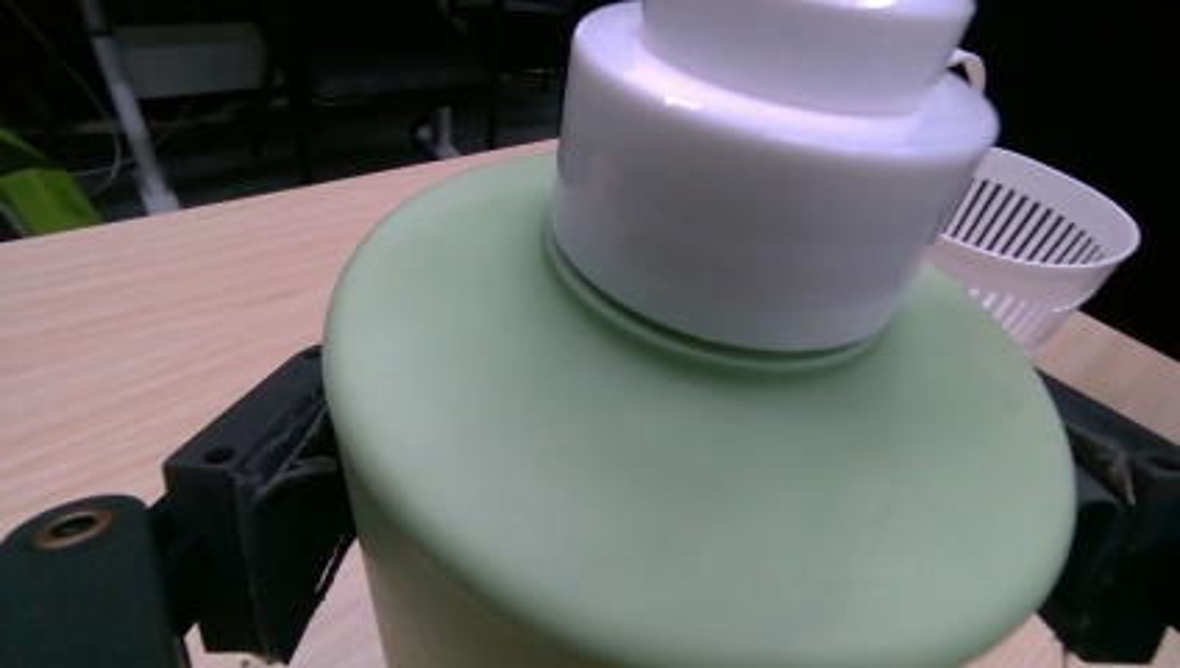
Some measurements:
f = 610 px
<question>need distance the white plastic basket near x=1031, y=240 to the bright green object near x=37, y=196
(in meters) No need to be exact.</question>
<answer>1.36</answer>
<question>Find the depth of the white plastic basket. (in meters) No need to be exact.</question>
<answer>0.37</answer>
